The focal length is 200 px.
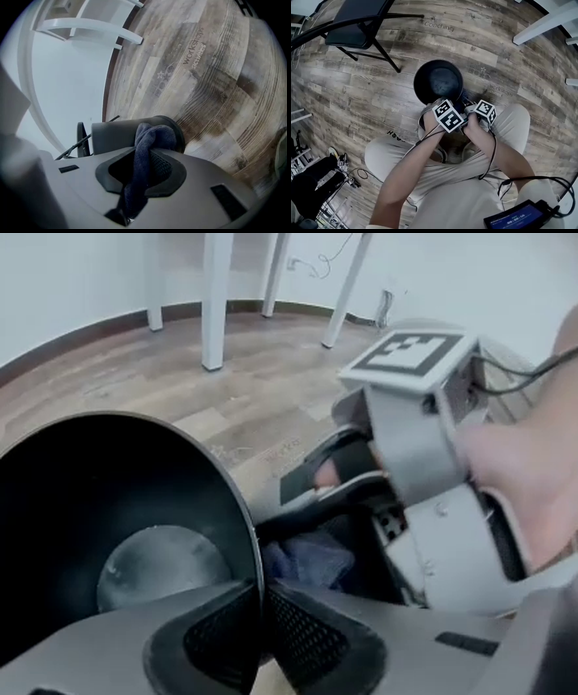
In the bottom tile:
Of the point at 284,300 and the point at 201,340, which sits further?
the point at 284,300

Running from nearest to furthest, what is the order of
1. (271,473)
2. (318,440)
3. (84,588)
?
(84,588) → (271,473) → (318,440)

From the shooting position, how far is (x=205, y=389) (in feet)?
1.771

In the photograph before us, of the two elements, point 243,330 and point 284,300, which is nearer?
point 243,330

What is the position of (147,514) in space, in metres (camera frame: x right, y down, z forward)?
(-0.119, 0.042, 0.138)

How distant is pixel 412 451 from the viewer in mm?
87

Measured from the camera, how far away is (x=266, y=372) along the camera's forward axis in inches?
27.00

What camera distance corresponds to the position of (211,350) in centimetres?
54.6

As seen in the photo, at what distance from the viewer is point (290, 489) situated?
0.123 meters

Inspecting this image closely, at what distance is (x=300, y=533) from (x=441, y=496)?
0.086 meters

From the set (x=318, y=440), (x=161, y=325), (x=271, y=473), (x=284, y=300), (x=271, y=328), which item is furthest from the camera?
(x=284, y=300)

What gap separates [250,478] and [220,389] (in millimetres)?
324

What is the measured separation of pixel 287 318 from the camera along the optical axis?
1253 millimetres

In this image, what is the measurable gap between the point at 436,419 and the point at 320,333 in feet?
4.582

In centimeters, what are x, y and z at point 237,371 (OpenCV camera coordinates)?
(-16.9, -32.6, 64.4)

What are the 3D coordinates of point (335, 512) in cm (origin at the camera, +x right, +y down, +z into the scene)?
(3.0, 3.0, 12.3)

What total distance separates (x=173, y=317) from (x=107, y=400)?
0.737 m

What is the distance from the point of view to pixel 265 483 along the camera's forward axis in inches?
15.98

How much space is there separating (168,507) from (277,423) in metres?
0.419

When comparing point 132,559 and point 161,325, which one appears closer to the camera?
point 132,559

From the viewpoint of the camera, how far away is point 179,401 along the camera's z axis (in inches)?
19.01

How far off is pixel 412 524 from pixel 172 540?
0.169 meters

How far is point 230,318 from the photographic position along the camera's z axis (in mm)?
996
